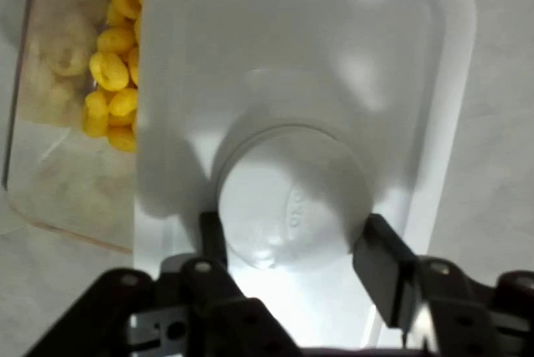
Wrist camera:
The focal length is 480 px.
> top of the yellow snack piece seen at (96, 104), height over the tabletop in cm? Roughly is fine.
4 centimetres
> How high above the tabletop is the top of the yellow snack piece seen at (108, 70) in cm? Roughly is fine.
4 centimetres
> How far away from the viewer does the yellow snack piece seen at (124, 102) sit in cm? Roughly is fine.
35 centimetres
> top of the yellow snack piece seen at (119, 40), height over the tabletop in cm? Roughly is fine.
3 centimetres
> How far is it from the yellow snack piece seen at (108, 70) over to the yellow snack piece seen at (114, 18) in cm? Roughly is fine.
4 centimetres
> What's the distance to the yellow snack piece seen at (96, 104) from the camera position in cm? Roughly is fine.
35 centimetres
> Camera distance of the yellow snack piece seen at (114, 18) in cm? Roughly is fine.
35 centimetres
